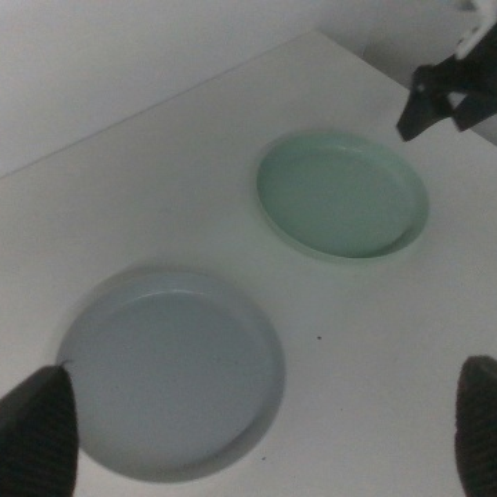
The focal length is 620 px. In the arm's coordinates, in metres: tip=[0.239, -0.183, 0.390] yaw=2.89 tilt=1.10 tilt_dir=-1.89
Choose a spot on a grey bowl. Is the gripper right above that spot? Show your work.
Grey bowl: pixel (173, 373)
Where the gripper would land: below the image
Offset right in the image: about -0.026 m
Offset up in the image: about 0.211 m
Image right, in the arm's axes = (cos(yaw), sin(yaw)) = (cos(2.89), sin(2.89)) = (-0.969, 0.249)
Image up, in the arm's axes = (-sin(yaw), cos(yaw)) = (-0.249, -0.969)
Move = offset right * image right + offset up * image up = -0.026 * (-0.969, 0.249) + 0.211 * (-0.249, -0.969) = (-0.027, -0.211) m
Goal = tip + move = (0.239, -0.183) + (-0.027, -0.211) = (0.212, -0.394) m
Distance to move = sqrt((-0.027)^2 + (-0.211)^2) = 0.213 m
Lined up (within 0.02 m)? 0.213 >= 0.02, so no
